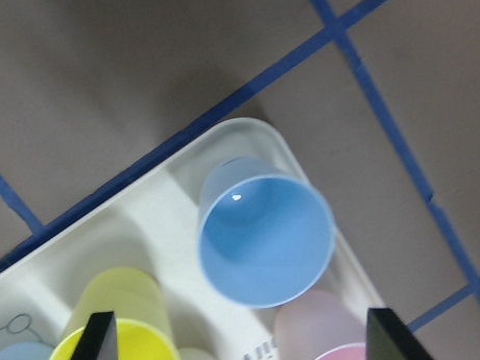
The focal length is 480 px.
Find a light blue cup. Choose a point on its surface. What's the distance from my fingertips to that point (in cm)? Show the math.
Where the fingertips would meet: at (239, 326), depth ~ 16.0 cm
Light blue cup: at (267, 229), depth ~ 32.0 cm
Forward = object depth - fingertip depth = 32.0 - 16.0 = 16.0 cm
Right of the fingertips ~ 3.1 cm
Down from the fingertips ~ -0.7 cm
Distance = sqrt(forward**2 + right**2 + down**2) = sqrt(16.0**2 + 3.1**2 + (-0.7)**2) = 16.3 cm
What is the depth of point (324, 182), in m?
0.351
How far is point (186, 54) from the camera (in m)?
0.316
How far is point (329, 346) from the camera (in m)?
0.292
